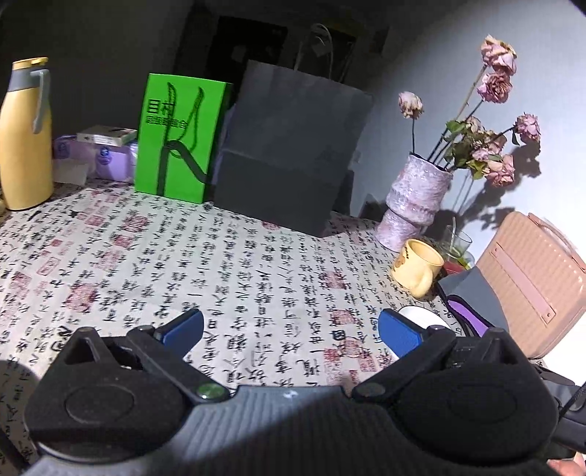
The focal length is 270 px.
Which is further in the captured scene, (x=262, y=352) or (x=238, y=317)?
(x=238, y=317)

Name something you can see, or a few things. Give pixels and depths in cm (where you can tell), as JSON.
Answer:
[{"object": "dark paper bag", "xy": [289, 154], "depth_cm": 53.7}, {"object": "yellow flask", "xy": [24, 139]}, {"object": "green box", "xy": [180, 139], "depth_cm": 51.9}]

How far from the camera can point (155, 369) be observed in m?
0.069

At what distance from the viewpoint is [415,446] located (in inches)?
1.55

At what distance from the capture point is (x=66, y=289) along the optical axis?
0.286 meters

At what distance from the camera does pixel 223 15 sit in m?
3.173

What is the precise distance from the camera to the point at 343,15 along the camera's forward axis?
2580 millimetres

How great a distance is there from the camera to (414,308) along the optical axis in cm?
39.3

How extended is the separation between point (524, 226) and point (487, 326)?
10.49 inches

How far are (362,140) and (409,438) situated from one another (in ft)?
6.966

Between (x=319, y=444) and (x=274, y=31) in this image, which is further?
(x=274, y=31)

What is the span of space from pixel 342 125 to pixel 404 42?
1.640 meters

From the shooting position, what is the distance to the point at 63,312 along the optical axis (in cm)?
25.7

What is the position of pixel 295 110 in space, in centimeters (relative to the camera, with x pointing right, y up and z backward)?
(0.7, 26.4, -49.8)

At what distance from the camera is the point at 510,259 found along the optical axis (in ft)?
1.642

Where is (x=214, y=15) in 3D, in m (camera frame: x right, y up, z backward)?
(-1.212, 3.581, -3.048)

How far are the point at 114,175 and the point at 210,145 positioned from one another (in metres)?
0.273

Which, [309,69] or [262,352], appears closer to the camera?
[262,352]
